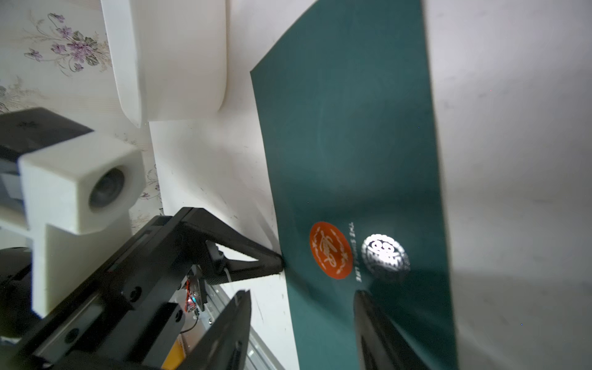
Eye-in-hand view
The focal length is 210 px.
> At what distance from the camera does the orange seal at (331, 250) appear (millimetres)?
Around 118 mm.
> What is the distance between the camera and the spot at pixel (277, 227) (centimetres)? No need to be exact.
The camera is 16 cm from the spot at pixel (277, 227).
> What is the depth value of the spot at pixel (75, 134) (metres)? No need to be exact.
It's roughly 0.09 m from the lens.
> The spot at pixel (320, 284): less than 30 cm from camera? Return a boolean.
True
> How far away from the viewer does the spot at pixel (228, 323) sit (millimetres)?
It's 73 mm away.
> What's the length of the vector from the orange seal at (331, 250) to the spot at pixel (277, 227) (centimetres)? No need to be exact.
The distance is about 5 cm.
